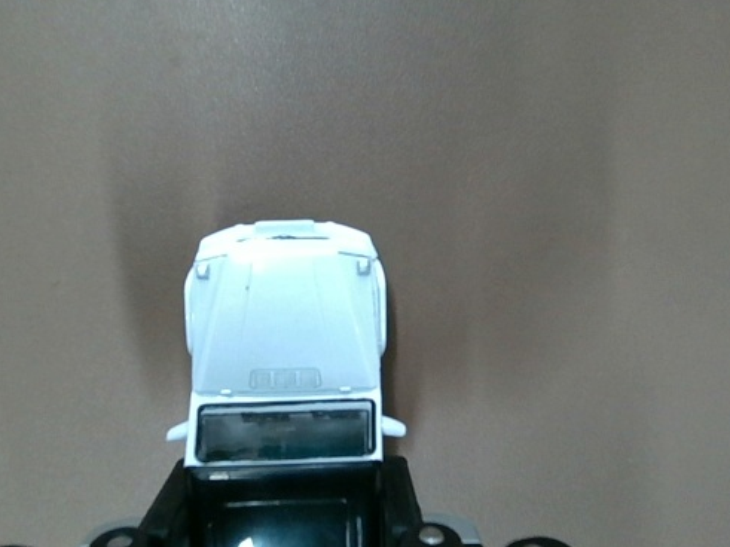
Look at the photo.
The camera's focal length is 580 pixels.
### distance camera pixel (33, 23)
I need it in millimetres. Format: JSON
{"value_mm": 153}

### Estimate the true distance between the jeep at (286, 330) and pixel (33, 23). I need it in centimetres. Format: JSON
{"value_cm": 11.1}

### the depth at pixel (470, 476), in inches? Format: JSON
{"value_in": 6.9}

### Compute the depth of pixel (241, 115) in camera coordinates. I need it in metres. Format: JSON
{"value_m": 0.159}

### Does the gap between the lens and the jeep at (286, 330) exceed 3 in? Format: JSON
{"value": true}

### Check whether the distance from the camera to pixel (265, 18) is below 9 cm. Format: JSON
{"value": false}

